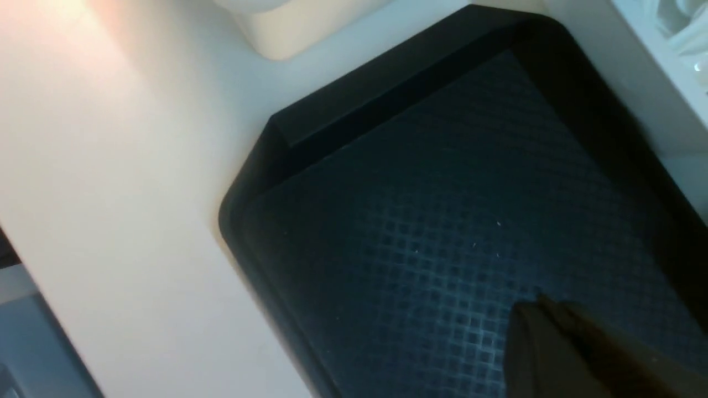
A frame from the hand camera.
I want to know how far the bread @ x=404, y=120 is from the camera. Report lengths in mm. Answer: I don't see the bread anywhere in the frame.
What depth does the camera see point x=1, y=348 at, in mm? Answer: 517 millimetres.
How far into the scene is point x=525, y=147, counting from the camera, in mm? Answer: 390 millimetres.
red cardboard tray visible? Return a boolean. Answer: False
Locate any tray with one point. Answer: x=421, y=221
